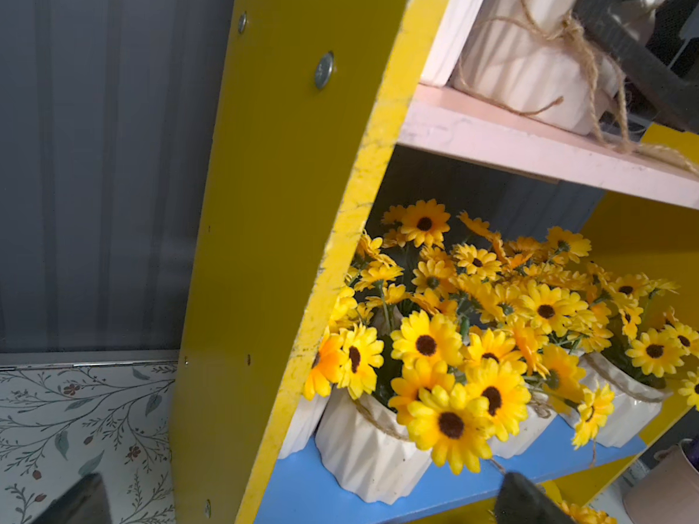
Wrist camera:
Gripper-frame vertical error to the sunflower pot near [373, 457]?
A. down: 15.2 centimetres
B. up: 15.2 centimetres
A
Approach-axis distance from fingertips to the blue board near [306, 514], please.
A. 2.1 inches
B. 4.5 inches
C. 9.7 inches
B
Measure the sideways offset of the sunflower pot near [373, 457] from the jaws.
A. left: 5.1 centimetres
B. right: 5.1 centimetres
B
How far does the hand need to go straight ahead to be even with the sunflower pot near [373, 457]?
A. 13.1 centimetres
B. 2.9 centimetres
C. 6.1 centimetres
A
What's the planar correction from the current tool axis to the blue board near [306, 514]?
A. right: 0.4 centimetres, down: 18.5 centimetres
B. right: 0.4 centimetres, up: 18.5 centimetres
A
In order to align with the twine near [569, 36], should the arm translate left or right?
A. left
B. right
B
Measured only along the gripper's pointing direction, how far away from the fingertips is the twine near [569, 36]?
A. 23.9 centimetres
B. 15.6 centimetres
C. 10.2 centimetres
B
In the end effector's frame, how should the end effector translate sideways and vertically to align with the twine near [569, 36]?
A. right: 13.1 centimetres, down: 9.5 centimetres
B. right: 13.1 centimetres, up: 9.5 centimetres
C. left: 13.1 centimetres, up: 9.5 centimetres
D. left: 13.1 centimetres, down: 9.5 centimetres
B
